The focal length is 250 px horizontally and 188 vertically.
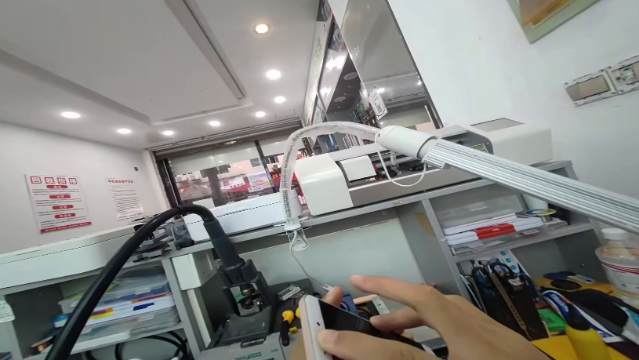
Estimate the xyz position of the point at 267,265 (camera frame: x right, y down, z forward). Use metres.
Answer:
(-0.137, 0.296, 0.664)

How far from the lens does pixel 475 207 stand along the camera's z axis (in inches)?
21.55

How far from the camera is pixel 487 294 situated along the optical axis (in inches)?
19.53

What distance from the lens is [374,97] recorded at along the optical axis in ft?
3.692

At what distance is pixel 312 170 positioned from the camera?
498mm

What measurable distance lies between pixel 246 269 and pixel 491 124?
657 millimetres

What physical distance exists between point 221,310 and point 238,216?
31.5 cm

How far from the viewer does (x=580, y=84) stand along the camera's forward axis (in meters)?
0.606

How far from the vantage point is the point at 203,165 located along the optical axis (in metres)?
6.060

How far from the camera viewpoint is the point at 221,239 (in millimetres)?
460

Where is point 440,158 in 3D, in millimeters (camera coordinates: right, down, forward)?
(117, -29, 251)

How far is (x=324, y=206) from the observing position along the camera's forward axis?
19.58 inches

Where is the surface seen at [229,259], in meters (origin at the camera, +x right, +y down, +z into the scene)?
(-0.169, 0.196, 0.469)

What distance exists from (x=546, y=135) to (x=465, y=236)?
0.318 m

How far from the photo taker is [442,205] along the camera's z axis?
0.547 meters
